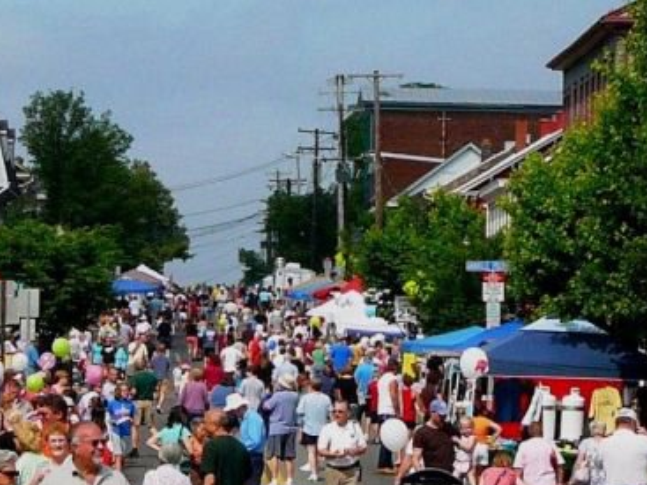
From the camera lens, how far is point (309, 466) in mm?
41710

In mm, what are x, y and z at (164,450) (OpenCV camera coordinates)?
(-1271, 1668, 18602)

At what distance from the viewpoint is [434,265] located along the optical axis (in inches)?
2688

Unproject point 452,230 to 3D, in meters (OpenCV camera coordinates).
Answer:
(4.06, -0.39, 73.89)

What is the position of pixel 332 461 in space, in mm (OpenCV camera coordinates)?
(101, 2543, 27096)

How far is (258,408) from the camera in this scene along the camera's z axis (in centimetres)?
3810

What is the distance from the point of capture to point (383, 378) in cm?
4513

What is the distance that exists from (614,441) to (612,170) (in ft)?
55.3

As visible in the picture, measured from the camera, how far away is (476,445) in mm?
31600

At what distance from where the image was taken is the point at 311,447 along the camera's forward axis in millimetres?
40147

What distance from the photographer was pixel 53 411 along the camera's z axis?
67.7 feet

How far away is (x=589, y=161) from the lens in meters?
41.6

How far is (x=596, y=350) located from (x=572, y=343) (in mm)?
457

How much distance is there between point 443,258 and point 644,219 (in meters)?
29.2

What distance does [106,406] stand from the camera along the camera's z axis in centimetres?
4226
